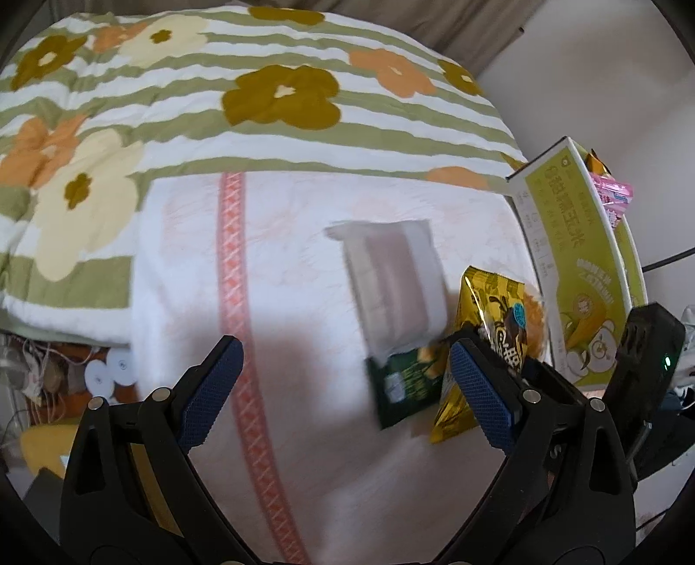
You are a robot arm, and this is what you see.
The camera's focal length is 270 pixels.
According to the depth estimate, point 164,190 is 0.166 m from the camera.
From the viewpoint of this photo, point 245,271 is 0.168 m away.
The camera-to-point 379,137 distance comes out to 0.535 m.
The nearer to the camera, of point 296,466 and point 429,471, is point 296,466.
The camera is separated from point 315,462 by 0.142 m.
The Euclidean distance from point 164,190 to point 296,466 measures 0.222 m.
